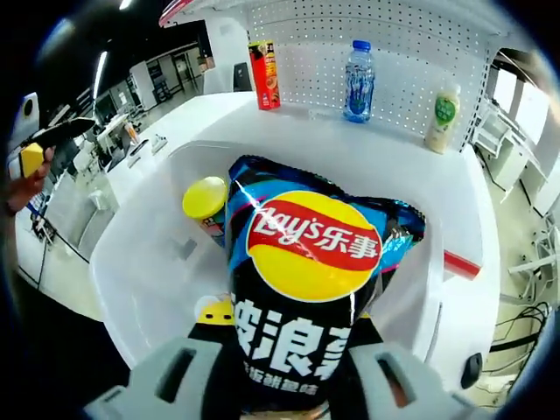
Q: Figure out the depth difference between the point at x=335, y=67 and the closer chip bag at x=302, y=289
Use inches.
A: 12.8
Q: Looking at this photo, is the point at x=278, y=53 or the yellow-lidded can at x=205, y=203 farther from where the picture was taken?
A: point at x=278, y=53
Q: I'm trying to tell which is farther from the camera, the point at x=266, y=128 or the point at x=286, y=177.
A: point at x=266, y=128
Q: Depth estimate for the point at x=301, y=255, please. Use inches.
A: 2.4
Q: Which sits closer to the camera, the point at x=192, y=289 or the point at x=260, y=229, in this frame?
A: point at x=260, y=229
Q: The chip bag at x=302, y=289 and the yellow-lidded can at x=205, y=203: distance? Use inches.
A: 7.8
